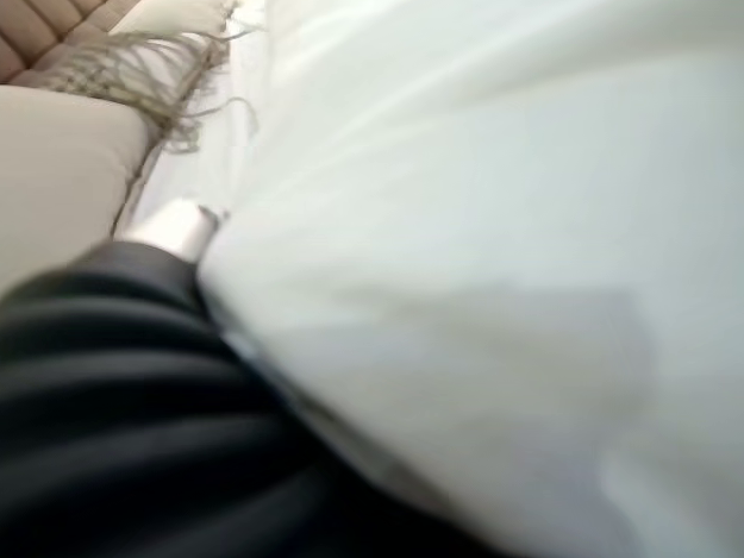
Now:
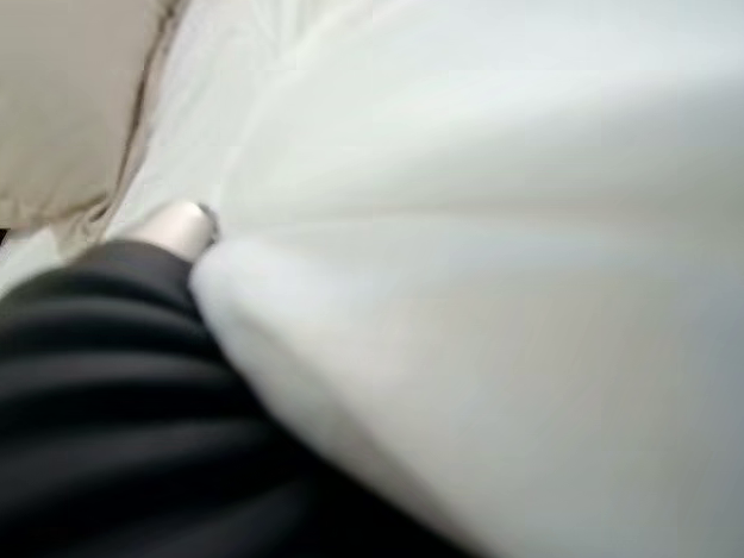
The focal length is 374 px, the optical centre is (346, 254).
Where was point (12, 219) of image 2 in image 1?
out of view
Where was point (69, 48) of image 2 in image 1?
[46, 221]
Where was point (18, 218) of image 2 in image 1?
out of view
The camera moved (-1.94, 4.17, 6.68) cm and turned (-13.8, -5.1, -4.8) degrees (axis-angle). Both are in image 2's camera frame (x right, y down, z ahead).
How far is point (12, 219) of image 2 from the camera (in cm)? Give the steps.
Match in image 1: out of view, so can't triangulate
Depth by eye ≈ 47.5 cm
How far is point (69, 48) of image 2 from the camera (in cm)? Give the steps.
Match in image 1: (46, 221)
Lens distortion: too large to triangulate
Depth by eye ≈ 48.2 cm
